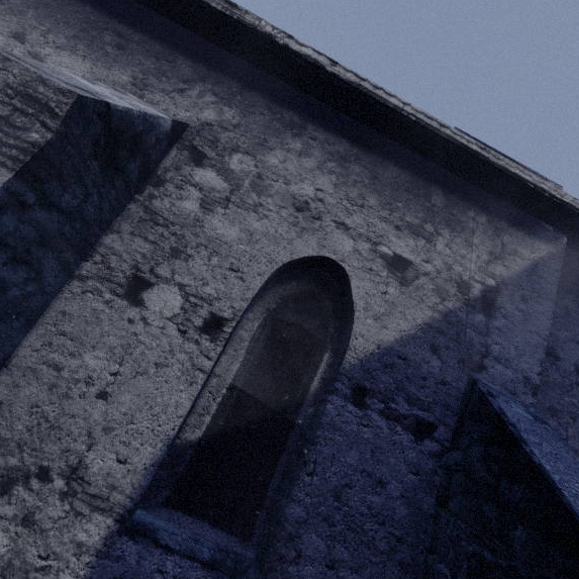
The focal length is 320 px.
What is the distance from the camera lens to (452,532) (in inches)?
95.1

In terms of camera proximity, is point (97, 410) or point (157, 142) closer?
point (97, 410)

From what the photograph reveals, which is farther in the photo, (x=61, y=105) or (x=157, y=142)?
(x=157, y=142)

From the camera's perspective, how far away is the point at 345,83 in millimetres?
3452

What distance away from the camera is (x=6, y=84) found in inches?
77.1

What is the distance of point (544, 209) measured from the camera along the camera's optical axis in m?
3.73

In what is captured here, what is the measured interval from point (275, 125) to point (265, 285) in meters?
1.79

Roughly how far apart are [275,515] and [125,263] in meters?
2.53

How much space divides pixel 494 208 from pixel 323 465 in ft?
11.2

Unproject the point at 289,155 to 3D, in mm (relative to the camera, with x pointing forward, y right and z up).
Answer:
(3540, -4, 1435)

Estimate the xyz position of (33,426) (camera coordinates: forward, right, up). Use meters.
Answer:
(2.34, -1.91, -1.03)

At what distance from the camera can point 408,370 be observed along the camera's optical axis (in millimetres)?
3021

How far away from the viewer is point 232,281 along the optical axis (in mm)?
2981

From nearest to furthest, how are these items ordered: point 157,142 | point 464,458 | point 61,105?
point 61,105 → point 464,458 → point 157,142

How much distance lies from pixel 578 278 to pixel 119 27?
245 inches

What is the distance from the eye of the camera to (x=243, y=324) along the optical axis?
127 inches

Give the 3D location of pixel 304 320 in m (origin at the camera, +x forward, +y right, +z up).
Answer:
(3.35, 0.15, -0.33)

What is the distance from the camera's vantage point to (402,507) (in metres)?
2.63

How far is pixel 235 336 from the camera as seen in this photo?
10.4ft

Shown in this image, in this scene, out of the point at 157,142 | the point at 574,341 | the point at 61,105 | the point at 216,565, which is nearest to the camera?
the point at 61,105

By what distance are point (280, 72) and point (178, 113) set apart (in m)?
1.25

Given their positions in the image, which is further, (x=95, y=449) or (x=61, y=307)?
(x=61, y=307)

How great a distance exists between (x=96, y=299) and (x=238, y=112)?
8.01ft
